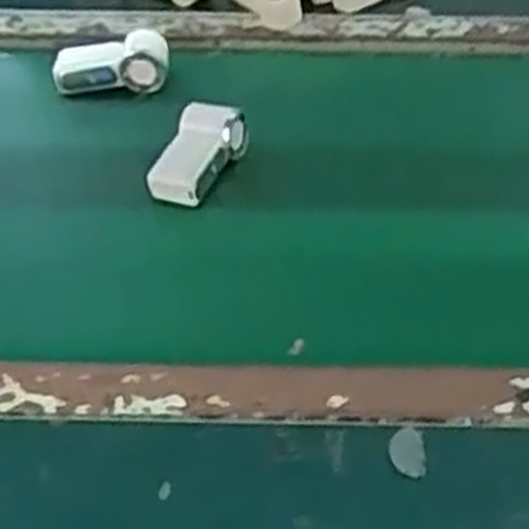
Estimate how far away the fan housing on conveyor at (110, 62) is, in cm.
86.3
